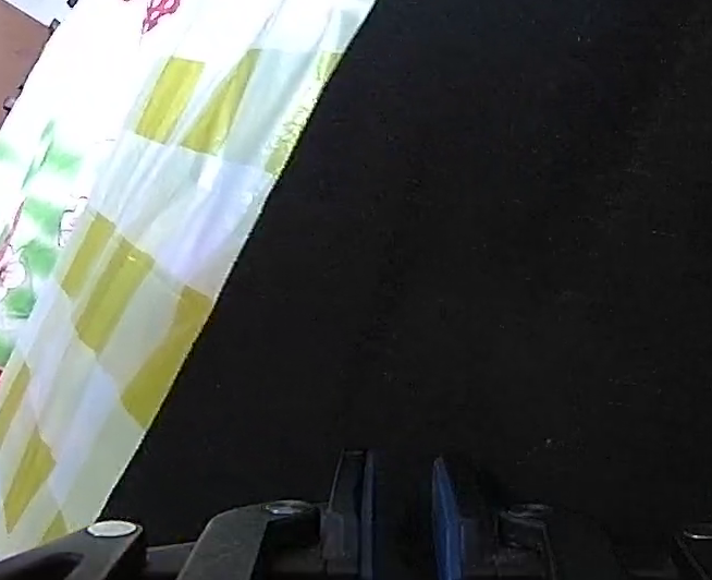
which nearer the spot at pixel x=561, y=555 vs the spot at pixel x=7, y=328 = spot at pixel x=561, y=555
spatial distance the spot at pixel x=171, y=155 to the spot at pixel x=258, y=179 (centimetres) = 12
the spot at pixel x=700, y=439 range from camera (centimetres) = 11
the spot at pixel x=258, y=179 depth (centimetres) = 30
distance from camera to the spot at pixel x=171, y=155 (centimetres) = 40
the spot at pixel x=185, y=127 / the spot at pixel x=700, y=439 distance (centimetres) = 34
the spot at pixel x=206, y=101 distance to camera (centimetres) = 40
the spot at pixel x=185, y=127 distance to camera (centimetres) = 41
